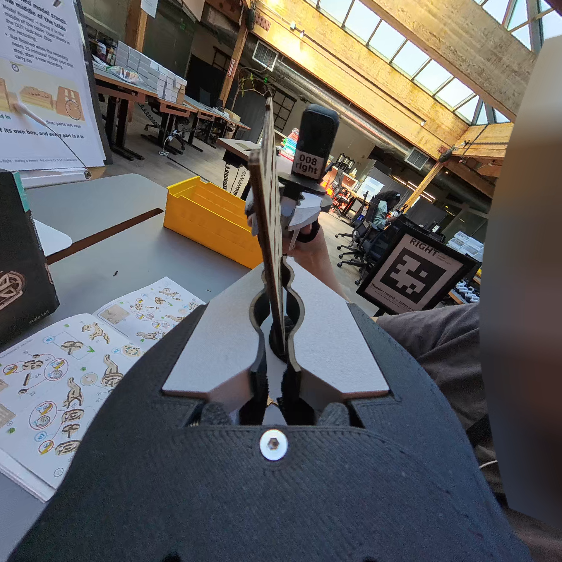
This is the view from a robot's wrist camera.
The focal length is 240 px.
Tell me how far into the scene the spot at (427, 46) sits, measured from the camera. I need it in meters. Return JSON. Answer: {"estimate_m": 3.24}
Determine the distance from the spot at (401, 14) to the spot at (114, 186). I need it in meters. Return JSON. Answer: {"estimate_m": 4.53}
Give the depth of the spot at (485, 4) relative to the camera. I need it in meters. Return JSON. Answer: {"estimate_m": 5.00}
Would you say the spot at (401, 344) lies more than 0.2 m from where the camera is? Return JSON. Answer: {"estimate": true}
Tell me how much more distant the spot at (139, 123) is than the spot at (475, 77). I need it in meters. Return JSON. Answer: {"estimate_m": 0.65}
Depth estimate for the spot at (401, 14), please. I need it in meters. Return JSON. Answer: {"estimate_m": 3.09}
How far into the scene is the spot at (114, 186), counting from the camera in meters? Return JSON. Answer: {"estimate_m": 0.64}
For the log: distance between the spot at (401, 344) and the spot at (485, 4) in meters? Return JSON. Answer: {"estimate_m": 8.58}
